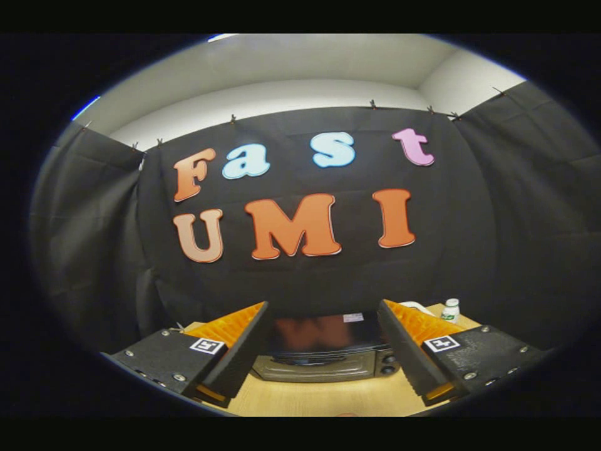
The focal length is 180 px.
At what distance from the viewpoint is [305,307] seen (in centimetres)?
82.5

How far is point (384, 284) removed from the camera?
77.6 centimetres

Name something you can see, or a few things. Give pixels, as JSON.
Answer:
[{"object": "toaster oven", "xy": [324, 354]}, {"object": "light wooden table", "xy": [327, 398]}]

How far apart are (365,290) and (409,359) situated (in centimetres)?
80.8

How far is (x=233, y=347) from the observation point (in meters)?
0.075

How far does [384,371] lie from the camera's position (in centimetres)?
30.0

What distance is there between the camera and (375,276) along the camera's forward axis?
30.84 inches

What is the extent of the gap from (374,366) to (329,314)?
50.2 centimetres

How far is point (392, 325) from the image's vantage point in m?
0.100

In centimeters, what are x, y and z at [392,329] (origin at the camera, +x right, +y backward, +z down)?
(7.1, -9.8, 7.5)

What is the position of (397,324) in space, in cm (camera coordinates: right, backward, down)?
(7.0, -9.2, 6.7)

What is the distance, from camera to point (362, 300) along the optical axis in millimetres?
789

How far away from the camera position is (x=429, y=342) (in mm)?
56
